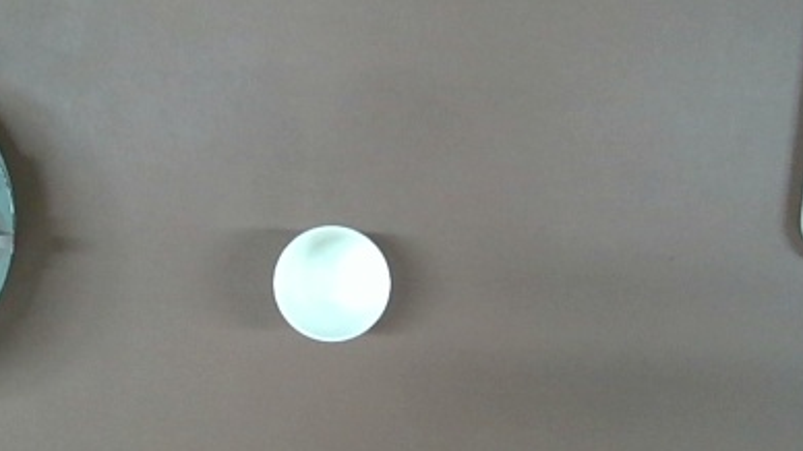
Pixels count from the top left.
Operator: What is the distance between the camera and the cup (meters)?
Robot: about 0.551 meters
Operator: Across, is the cup bigger than 0.039 meters? Yes or no?
Robot: yes
